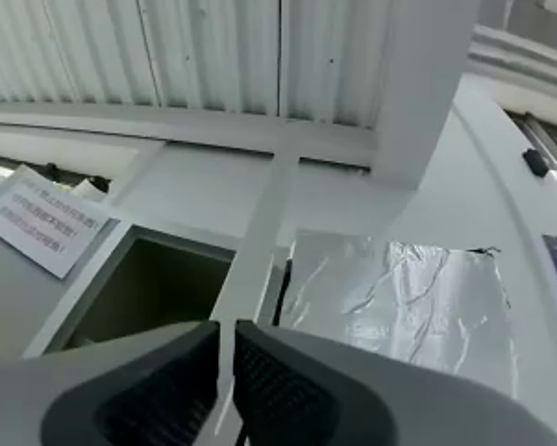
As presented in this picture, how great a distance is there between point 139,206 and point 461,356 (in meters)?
1.222

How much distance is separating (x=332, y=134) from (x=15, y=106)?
8.222 feet

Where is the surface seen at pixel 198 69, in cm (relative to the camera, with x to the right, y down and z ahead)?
(-40.4, -81.5, 129.7)

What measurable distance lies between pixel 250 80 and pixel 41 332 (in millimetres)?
1359

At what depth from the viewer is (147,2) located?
103.3 cm

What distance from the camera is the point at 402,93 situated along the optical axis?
3.442ft

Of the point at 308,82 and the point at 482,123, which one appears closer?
the point at 308,82

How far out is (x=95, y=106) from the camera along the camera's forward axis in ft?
4.920

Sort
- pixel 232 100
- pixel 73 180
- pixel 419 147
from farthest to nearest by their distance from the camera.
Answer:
pixel 73 180, pixel 232 100, pixel 419 147

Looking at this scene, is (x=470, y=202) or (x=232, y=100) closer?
(x=470, y=202)

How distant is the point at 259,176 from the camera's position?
51.83 inches

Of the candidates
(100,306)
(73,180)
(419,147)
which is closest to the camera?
(100,306)

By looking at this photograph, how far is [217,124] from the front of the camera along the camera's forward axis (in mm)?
1380

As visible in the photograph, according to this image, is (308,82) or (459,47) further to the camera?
(308,82)

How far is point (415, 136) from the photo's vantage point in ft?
3.625

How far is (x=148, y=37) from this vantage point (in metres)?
1.173

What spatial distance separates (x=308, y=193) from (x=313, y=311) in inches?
33.11

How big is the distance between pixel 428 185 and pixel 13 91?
3.106 metres

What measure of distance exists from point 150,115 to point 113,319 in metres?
1.318

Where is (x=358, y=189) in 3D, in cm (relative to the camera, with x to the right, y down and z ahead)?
(36.8, -14.8, 128.2)

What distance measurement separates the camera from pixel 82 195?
563mm

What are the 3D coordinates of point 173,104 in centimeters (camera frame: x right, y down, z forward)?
(-61.7, -70.5, 148.1)

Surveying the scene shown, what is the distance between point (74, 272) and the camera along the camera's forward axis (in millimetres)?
400
